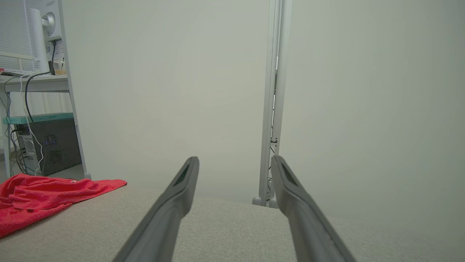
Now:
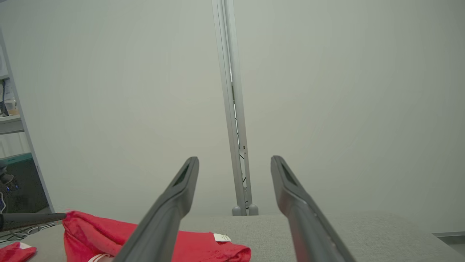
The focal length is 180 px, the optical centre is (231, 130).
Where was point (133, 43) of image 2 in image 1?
[182, 19]
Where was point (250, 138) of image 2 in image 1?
[284, 133]
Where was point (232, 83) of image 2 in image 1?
[277, 71]
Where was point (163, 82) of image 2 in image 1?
[206, 62]
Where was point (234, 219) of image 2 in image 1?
[261, 209]
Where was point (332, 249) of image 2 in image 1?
on the gripper
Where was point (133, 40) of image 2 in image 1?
[182, 16]
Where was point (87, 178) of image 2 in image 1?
[121, 144]
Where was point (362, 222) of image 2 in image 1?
[400, 240]
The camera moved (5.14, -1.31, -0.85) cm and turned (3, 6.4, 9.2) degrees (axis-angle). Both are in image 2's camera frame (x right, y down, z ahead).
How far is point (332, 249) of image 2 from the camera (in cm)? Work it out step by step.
Match in image 1: it moves with the camera, so can't triangulate
Depth ~ 5.6 cm
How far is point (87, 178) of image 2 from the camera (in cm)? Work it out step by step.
Match in image 1: (121, 144)
Lens distortion: small
With the camera's turn undone = (121, 144) rotated by (-3, -6.4, -9.2) degrees = (95, 176)
Parallax in x = 95 - 87 = 8 px, too small to triangulate
Depth ~ 79.4 cm
